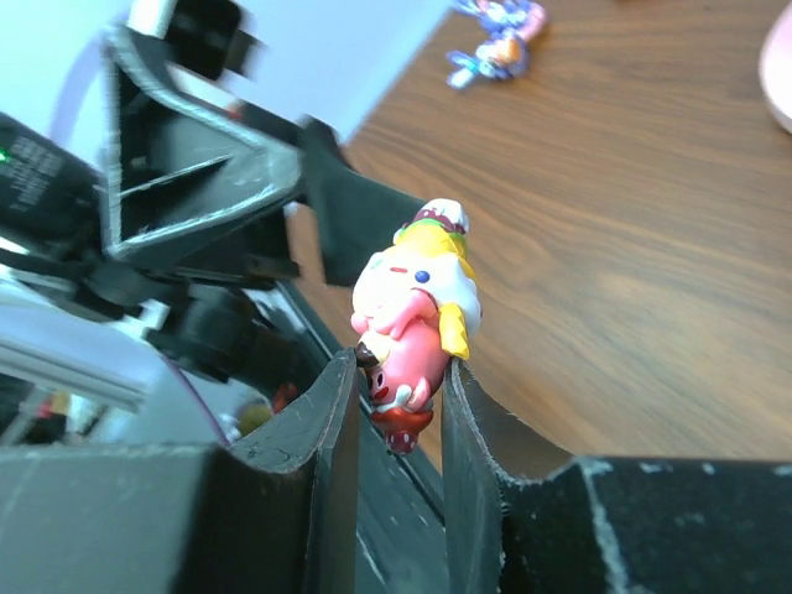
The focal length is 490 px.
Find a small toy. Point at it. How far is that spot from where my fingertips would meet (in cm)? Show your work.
Where the fingertips would meet: pixel (401, 363), depth ~ 14.9 cm
Small toy: pixel (416, 316), depth ~ 13.4 cm
Ahead = object depth - fingertip depth = 13.4 - 14.9 = -1.5 cm
Right of the fingertips ~ 0.4 cm
Down from the fingertips ~ -1.5 cm
Straight-line distance = sqrt(ahead**2 + right**2 + down**2) = sqrt((-1.5)**2 + 0.4**2 + (-1.5)**2) = 2.2 cm
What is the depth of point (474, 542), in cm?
6.6
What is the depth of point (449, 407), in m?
0.105
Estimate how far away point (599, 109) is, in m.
0.434
